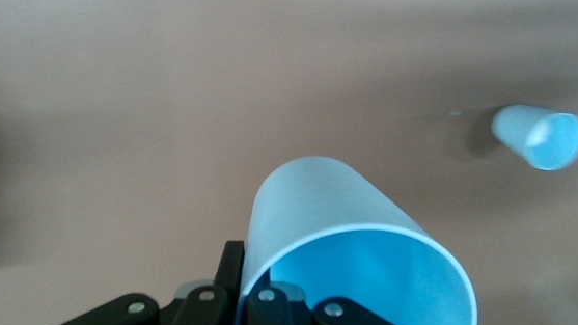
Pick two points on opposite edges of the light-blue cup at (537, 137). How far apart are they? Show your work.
Real size ≈ 7.7 cm
Opposite edges: (532, 165), (544, 108)
Apparent size = sqrt((544 - 532)^2 + (165 - 108)^2) = 58 px
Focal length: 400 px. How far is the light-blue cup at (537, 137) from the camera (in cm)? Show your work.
Distance = focal length * real size / apparent size = 400 * 7.7 / 58 = 53.1 cm
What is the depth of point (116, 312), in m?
0.108
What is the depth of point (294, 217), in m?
0.134
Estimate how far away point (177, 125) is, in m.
0.521
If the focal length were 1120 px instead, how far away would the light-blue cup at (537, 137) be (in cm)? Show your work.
Distance = focal length * real size / apparent size = 1120 * 7.7 / 58 = 148.7 cm
